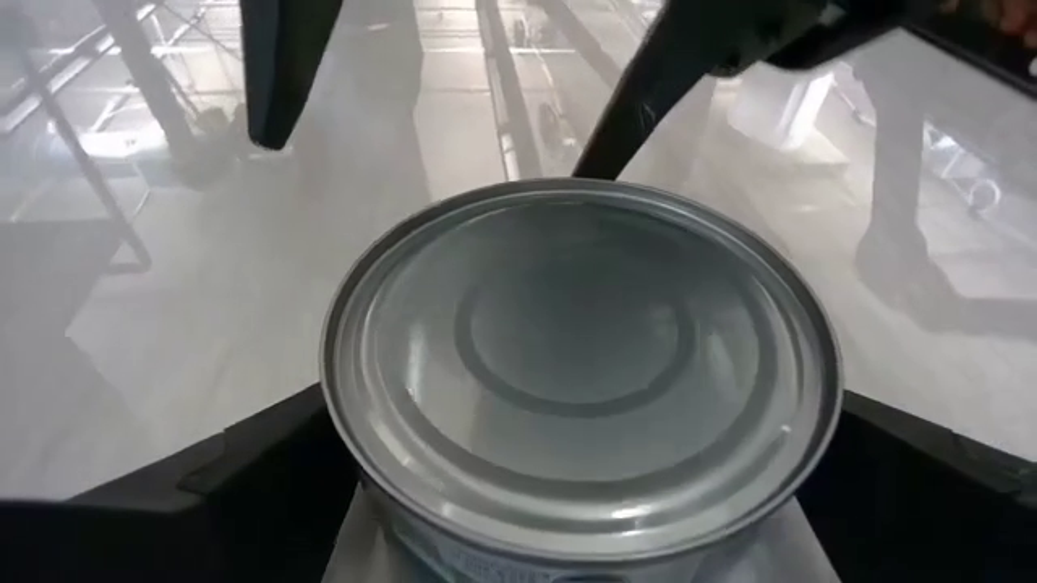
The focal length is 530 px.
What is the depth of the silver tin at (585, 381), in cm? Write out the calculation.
True size ≈ 7.9 cm
Edges: (321, 381), (838, 381)
Size in the image = 838 - 321 = 517 px
Distance from the camera = focal length * true size / size in the image = 530 * 7.9 / 517 = 8.1 cm
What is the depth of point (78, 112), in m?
0.215
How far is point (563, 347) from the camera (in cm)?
8.8
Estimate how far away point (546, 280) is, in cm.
9.6
